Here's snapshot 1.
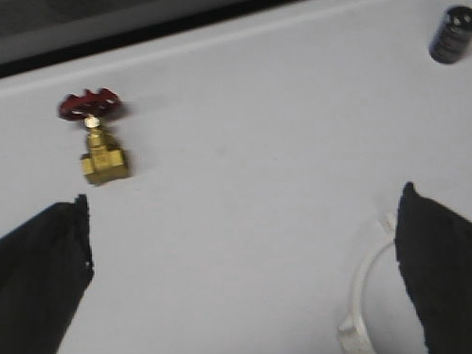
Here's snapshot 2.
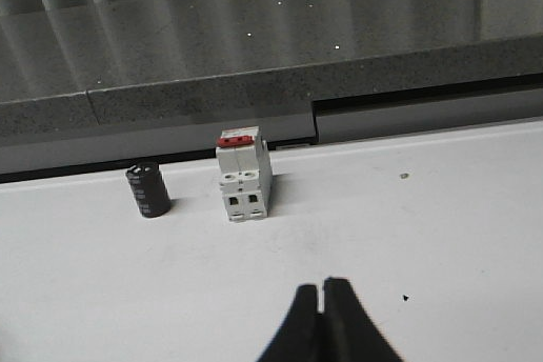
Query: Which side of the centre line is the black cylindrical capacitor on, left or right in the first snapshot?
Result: right
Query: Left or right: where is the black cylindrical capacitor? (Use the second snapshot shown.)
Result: left
